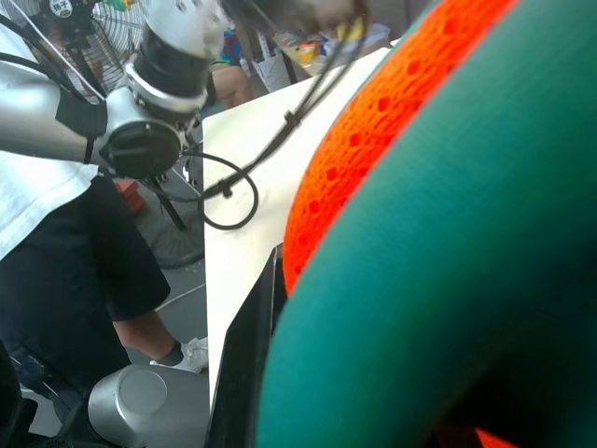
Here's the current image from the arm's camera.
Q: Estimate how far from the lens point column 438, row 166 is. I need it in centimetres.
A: 4.8 centimetres.
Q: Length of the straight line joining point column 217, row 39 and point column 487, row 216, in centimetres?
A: 26.3 centimetres.
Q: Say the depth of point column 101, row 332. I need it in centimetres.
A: 64.8 centimetres.
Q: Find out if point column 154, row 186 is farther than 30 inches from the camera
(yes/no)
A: No.
